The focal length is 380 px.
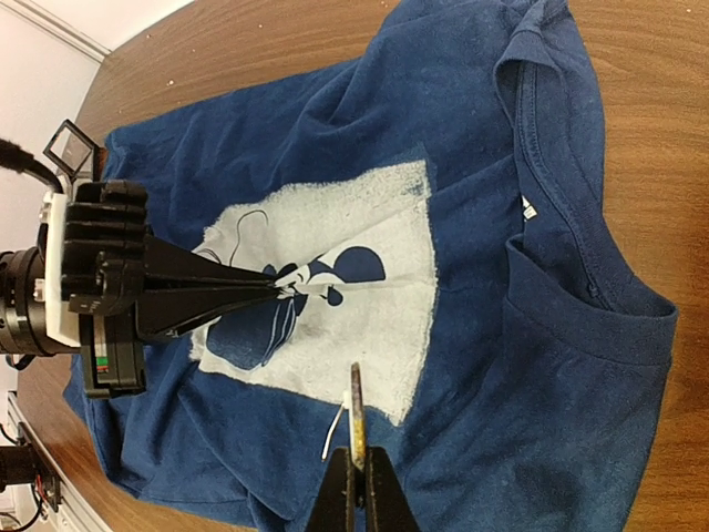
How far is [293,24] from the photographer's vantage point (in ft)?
1.004

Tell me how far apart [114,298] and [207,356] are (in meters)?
0.173

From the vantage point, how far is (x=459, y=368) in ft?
0.587

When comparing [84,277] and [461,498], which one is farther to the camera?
[461,498]

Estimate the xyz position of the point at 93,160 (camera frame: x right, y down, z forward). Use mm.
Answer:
(-371, -143, 420)

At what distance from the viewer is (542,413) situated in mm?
141

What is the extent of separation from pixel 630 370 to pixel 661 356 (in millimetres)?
17

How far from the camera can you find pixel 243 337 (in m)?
0.236

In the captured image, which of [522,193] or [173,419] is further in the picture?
[173,419]

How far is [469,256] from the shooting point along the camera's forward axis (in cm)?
18.6

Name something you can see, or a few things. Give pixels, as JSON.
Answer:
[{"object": "brooch", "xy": [355, 408]}]

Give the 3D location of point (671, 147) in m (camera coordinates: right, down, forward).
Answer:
(0.176, -0.065, 0.155)

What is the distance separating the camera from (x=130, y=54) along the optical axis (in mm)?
489

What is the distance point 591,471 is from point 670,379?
0.061m

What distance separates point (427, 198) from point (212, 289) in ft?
0.402

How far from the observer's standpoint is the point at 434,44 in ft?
0.639

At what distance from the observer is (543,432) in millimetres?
138

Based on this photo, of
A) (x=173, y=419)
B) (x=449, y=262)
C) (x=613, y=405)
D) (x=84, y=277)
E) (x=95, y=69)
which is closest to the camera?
(x=84, y=277)
